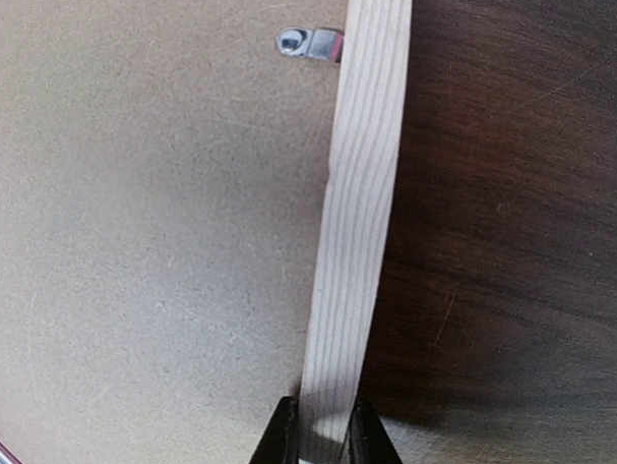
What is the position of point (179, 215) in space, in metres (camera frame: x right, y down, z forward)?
(-0.039, -0.005, 0.099)

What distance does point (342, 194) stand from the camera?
0.248ft

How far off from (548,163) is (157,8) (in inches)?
5.11

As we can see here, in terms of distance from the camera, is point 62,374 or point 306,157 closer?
point 306,157

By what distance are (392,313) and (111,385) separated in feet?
0.384

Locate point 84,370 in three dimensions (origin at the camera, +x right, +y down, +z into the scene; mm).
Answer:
(-99, 61, 122)

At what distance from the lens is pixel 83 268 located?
0.112m

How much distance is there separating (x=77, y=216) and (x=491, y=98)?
142mm

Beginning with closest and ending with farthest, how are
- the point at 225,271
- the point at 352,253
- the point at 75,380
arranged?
the point at 352,253 → the point at 225,271 → the point at 75,380

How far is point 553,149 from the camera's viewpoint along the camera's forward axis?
0.075 m

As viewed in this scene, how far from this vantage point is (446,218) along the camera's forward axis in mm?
85

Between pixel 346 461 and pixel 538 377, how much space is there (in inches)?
2.51

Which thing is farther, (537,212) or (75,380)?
(75,380)

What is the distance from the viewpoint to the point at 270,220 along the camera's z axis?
9.3cm

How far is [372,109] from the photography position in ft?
0.237

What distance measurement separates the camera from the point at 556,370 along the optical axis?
0.081 meters

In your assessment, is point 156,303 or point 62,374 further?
point 62,374

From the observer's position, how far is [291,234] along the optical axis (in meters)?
0.092

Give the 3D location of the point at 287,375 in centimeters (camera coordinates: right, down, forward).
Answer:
(-0.7, 4.4, 9.8)

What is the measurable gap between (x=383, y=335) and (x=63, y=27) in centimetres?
17.1

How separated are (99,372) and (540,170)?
17.4cm

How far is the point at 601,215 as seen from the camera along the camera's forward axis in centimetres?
7.3

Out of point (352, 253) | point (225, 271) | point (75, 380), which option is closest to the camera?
point (352, 253)
